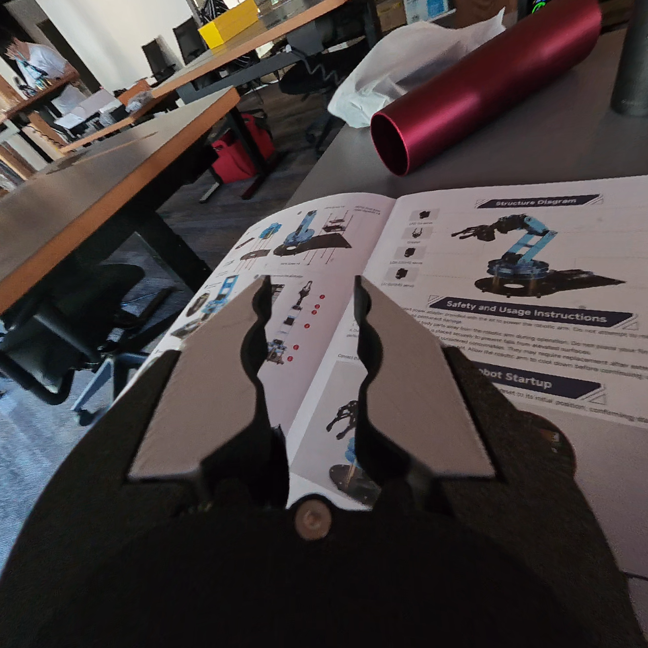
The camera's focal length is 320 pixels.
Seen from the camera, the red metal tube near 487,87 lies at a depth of 27 cm.
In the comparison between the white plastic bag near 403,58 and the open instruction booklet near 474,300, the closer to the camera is the open instruction booklet.
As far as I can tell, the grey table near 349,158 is 37 cm from the camera.
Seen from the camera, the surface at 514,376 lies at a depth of 16 cm.
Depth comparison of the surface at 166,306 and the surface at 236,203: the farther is the surface at 236,203.
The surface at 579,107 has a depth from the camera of 27 cm.
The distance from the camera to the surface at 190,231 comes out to 226 cm.
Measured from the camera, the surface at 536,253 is 20 cm away.
